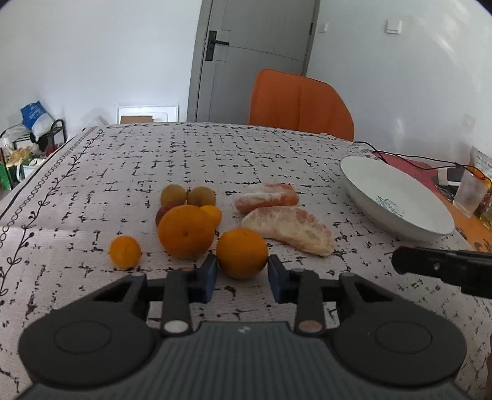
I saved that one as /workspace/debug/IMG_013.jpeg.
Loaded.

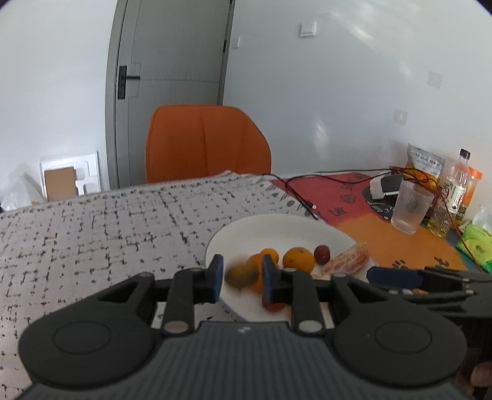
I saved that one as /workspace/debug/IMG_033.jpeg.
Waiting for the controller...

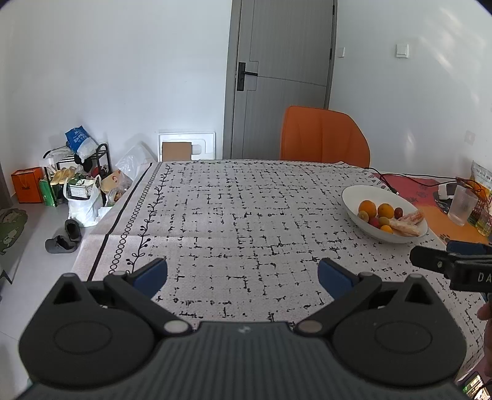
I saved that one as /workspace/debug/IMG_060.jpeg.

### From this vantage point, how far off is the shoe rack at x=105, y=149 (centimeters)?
~165 cm.

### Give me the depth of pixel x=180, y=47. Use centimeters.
~140 cm.

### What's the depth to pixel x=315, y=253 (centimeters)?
~34 cm.

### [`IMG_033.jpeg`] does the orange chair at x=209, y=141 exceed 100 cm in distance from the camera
No.

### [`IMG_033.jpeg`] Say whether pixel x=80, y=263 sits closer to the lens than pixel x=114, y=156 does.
Yes.

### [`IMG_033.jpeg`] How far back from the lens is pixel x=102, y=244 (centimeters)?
~27 cm.

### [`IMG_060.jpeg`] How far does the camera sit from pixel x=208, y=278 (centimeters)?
~29 cm.

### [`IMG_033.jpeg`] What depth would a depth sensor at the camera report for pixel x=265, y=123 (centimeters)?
~128 cm.

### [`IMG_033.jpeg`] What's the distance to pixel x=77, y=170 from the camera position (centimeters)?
~127 cm.

